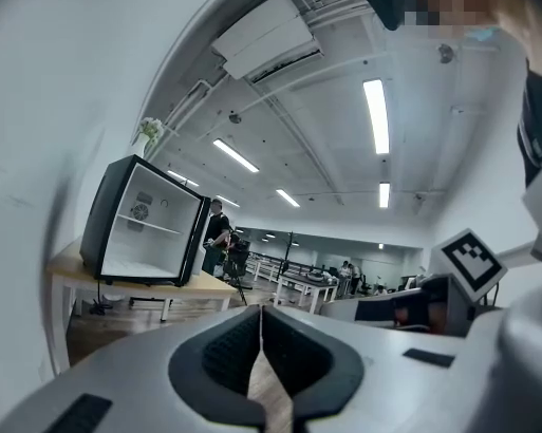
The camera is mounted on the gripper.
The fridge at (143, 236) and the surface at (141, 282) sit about 28.3 cm from each other.
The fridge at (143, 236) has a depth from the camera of 69.8 cm.
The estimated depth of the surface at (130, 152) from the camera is 63.5 cm.
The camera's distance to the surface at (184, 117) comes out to 229.2 cm.
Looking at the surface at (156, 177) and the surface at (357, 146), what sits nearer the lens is the surface at (156, 177).
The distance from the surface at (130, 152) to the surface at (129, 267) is 58.8 cm.
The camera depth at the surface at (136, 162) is 46.5 cm.
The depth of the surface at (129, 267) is 53.7 cm.
